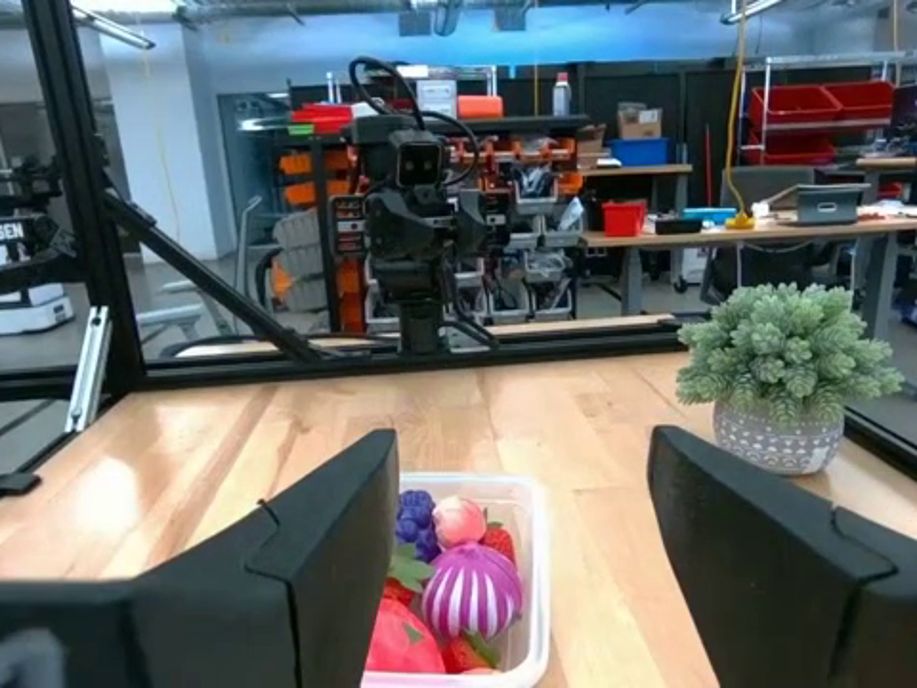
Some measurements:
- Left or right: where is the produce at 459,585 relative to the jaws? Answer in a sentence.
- Relative to my fingers, the produce at 459,585 is on my left.
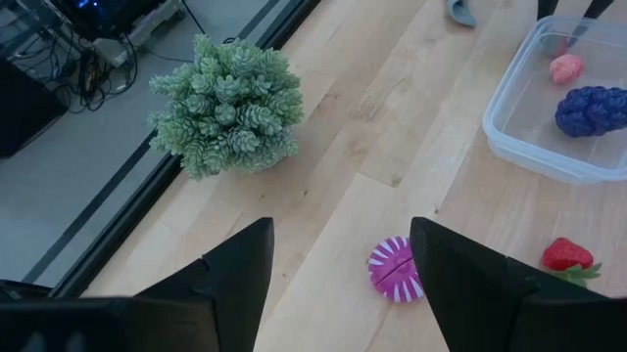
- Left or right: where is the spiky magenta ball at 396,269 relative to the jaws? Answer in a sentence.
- Relative to my fingers, the spiky magenta ball at 396,269 is on my right.
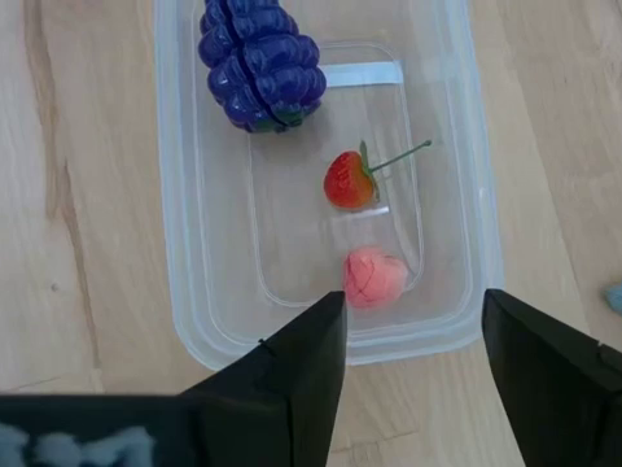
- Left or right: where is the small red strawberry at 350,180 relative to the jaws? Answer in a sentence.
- Relative to my fingers, the small red strawberry at 350,180 is on my left.
